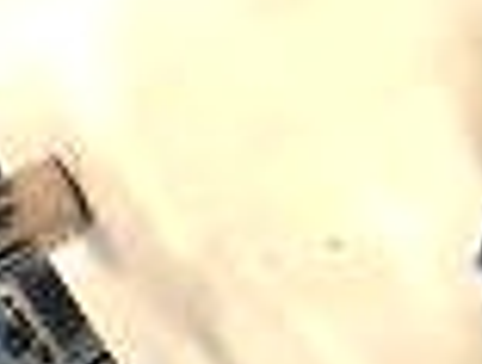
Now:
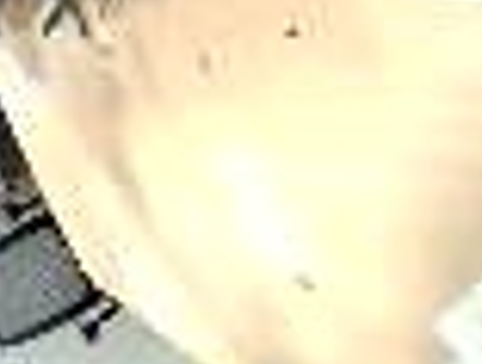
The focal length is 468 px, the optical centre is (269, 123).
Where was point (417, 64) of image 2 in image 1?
[410, 253]
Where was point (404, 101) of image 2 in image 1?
[408, 274]
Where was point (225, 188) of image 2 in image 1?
[297, 340]
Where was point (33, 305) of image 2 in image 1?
out of view
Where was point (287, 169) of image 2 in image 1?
[342, 322]
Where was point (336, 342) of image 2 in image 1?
out of view
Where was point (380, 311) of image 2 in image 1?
out of view
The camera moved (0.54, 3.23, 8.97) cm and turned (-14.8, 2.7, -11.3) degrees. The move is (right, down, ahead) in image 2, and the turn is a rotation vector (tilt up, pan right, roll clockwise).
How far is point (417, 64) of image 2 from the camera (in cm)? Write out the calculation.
Match in image 1: (410, 253)
Lens distortion: too large to triangulate
Depth ~ 12.9 cm
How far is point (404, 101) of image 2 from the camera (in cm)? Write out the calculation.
Match in image 1: (408, 274)
Lens distortion: too large to triangulate
Depth ~ 13.8 cm
